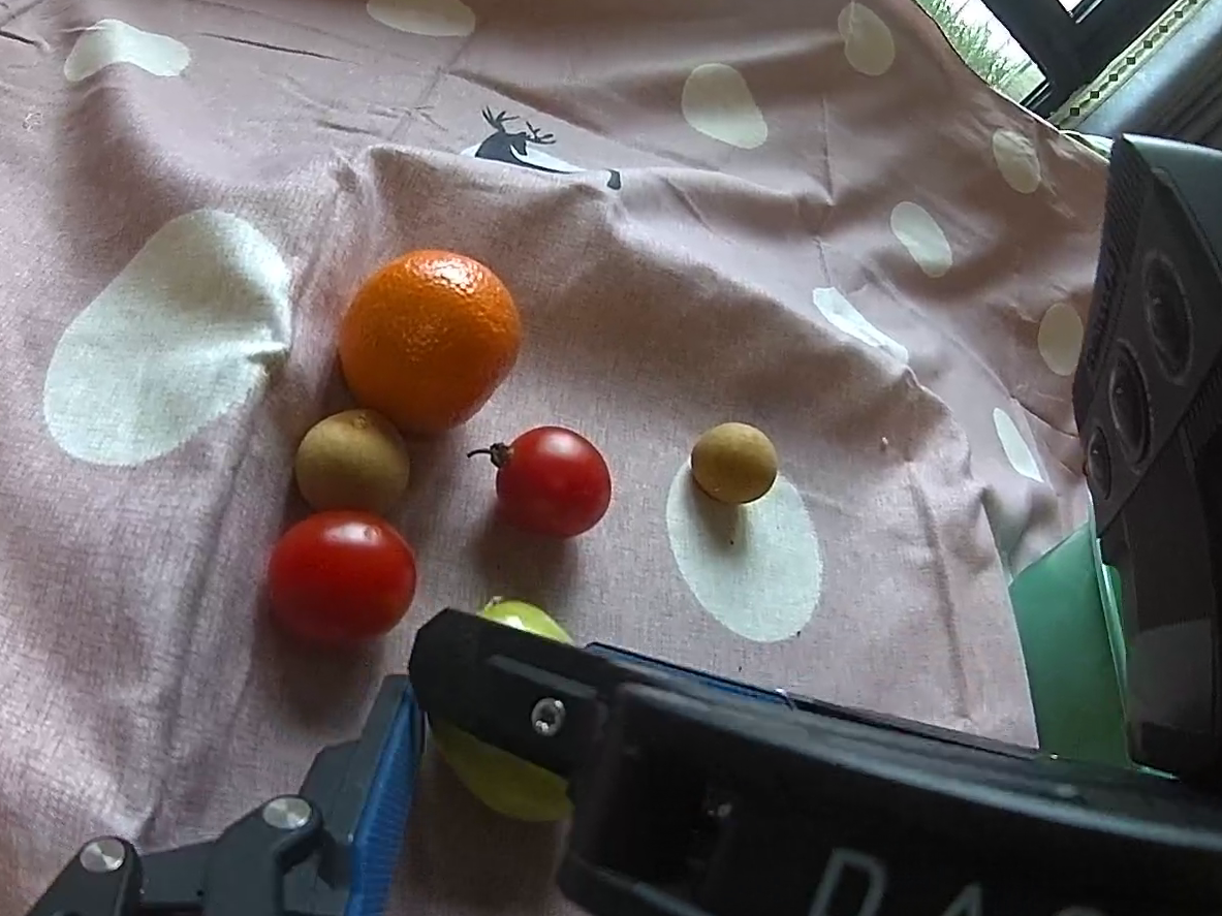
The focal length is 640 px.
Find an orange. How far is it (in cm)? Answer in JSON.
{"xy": [431, 334], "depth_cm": 13.5}
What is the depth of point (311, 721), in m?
0.123
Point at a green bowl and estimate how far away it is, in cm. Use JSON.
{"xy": [1068, 618], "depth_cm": 18.4}
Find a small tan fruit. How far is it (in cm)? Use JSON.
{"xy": [350, 460], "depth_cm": 13.0}
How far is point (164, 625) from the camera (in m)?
0.091
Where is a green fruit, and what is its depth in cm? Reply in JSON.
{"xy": [511, 786], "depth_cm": 10.6}
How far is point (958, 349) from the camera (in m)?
0.378
